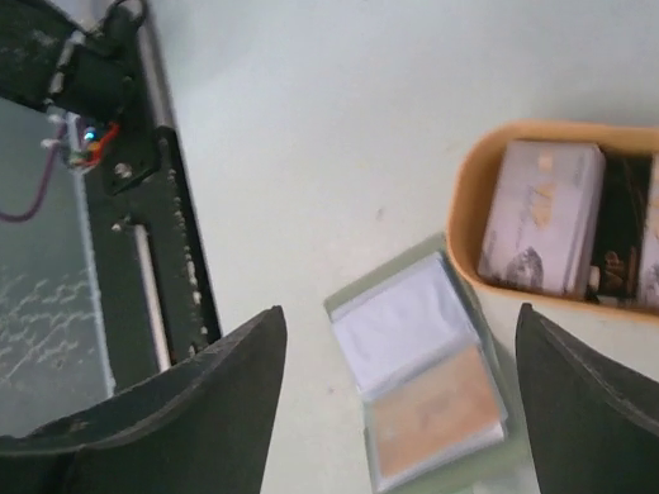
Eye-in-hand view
Estimate the camera's range to the spot at pixel column 259, row 194. Round it. Use a full sentence.
Along the camera's viewing axis, the spot at pixel column 259, row 194 is 18 inches out.
How far away from the viewer does the spot at pixel column 572, row 286 sit? Round it. Use a full sentence.
The depth of the spot at pixel column 572, row 286 is 11 inches.
How far does the spot at pixel column 513, row 450 lie from the point of view of this shot? Round it. Use a full sentence.
Seen from the camera, the spot at pixel column 513, row 450 lies at a depth of 11 inches.
What's the depth to the spot at pixel column 147, row 470? Round it. Use a full sentence.
From where the picture was taken, the spot at pixel column 147, row 470 is about 3 inches away.
How distant is the spot at pixel column 170, row 475 from the spot at pixel column 174, row 350? Round it. Use a full sentence.
The vector from the spot at pixel column 174, row 350 to the spot at pixel column 170, row 475 has a length of 17 inches.
So how much further back is the spot at pixel column 174, row 350 than the spot at pixel column 170, row 475, then? Round it. Use a full sentence.
Measured from the camera, the spot at pixel column 174, row 350 sits behind the spot at pixel column 170, row 475 by 16 inches.
Camera-to-spot at pixel column 499, row 319 range? Round it. Use a full sentence.
From the lens, the spot at pixel column 499, row 319 is about 13 inches away.
